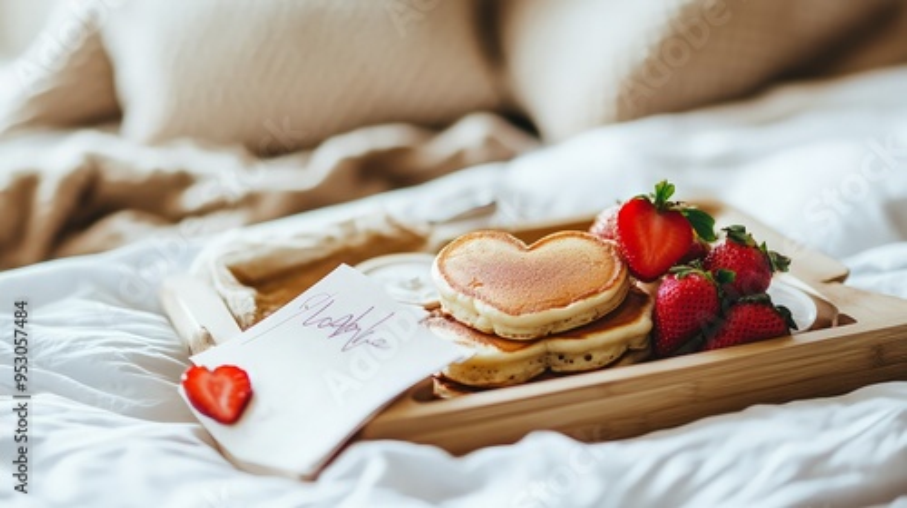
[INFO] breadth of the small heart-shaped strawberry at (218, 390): 31 millimeters.
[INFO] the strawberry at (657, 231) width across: 36 millimeters.
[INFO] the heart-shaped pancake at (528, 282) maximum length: 91 millimeters.
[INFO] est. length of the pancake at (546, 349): 98 millimeters.
